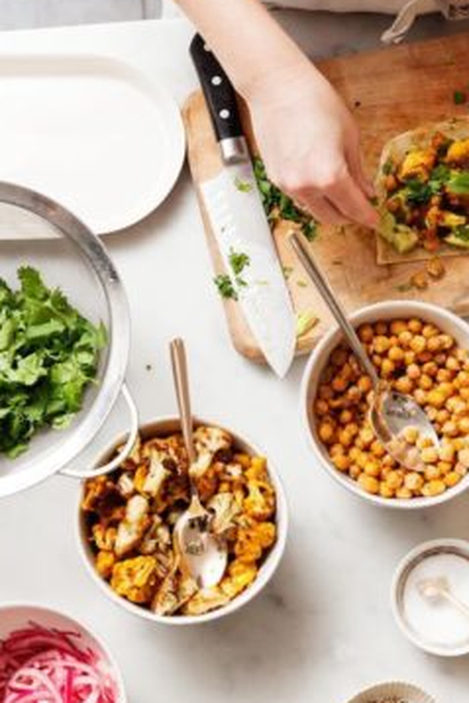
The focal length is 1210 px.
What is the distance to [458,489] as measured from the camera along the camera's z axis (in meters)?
1.32

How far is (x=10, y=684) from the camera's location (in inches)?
54.0

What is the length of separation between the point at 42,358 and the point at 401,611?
50 centimetres

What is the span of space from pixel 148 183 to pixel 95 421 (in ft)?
1.05

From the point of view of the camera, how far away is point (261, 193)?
1453mm

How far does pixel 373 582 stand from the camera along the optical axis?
4.68ft

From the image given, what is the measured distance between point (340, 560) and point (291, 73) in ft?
1.85

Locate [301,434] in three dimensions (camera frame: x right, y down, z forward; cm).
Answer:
(8, 10, 146)

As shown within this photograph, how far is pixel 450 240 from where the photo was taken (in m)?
1.44

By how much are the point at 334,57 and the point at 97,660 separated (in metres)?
0.78

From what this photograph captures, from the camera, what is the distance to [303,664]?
141 centimetres

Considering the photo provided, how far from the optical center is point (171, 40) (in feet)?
4.95

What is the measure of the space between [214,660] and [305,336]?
15.2 inches

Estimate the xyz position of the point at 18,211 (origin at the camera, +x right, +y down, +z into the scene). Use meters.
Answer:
(-0.25, -0.16, 1.39)

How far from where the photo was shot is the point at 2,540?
1.43m

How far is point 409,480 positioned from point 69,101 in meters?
0.62

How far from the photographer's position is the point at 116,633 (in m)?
1.42

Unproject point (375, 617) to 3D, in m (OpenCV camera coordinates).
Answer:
(0.16, 0.31, 1.42)
